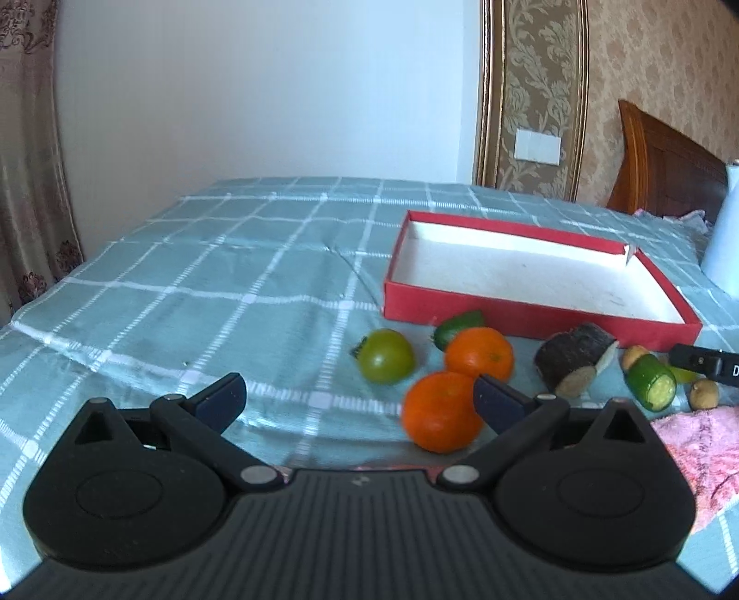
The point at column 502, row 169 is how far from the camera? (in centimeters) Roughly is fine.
87 cm.
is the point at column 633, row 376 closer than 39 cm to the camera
Yes.
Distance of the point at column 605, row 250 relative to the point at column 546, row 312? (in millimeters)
234 mm.
